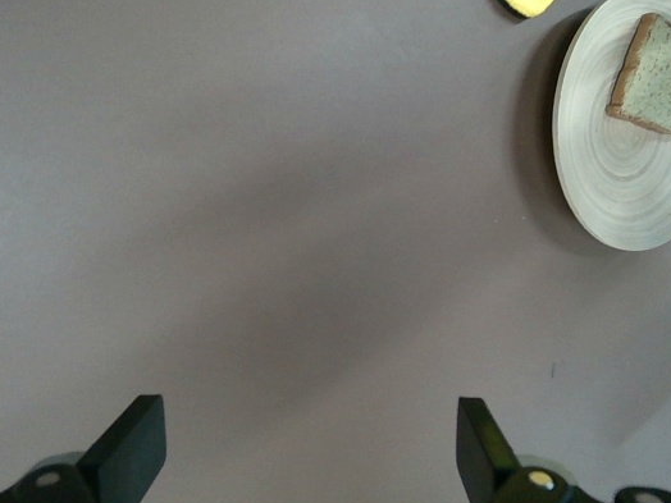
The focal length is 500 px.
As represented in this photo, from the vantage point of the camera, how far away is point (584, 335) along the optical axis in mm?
626

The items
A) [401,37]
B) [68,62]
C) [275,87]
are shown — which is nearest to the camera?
[68,62]

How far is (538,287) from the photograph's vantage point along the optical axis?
0.584 meters

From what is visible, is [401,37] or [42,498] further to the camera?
[401,37]

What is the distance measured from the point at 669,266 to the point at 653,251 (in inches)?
1.68

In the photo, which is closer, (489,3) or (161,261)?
(161,261)

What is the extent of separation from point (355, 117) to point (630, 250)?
0.381 metres

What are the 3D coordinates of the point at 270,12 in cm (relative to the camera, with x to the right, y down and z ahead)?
(-5.6, -20.6, 42.1)

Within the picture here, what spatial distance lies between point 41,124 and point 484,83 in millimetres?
413

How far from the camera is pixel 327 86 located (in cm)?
44.9

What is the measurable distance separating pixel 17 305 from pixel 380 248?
1.022 feet

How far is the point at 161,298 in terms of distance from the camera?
1.366 ft

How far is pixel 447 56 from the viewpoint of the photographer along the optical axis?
49.5cm

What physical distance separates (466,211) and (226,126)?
10.45 inches

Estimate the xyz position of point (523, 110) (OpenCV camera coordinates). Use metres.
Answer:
(0.207, -0.156, 0.540)

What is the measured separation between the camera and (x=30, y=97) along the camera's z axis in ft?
1.188

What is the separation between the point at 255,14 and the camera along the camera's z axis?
1.365 ft

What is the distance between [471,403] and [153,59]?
14.39 inches

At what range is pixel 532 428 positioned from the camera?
610 mm

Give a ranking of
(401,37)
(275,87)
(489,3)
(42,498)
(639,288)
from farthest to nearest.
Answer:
(639,288)
(489,3)
(401,37)
(275,87)
(42,498)

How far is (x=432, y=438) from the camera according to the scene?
0.550m

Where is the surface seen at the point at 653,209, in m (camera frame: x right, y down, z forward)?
(0.405, -0.054, 0.620)

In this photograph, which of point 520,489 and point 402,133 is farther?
point 402,133
